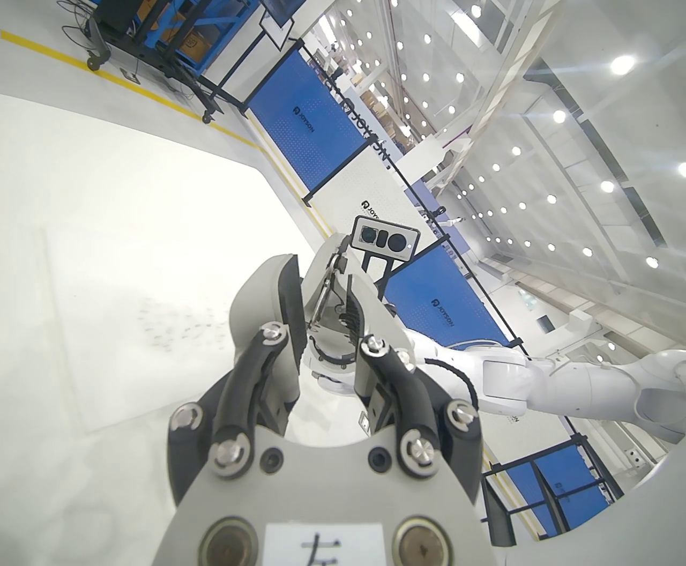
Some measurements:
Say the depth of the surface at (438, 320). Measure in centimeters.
308.0
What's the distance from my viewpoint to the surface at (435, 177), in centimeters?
674.7
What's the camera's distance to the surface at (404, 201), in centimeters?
288.7
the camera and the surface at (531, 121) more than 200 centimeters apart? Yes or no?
yes
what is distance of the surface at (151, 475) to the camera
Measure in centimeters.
20.2
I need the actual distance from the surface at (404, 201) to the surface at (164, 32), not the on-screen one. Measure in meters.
2.695
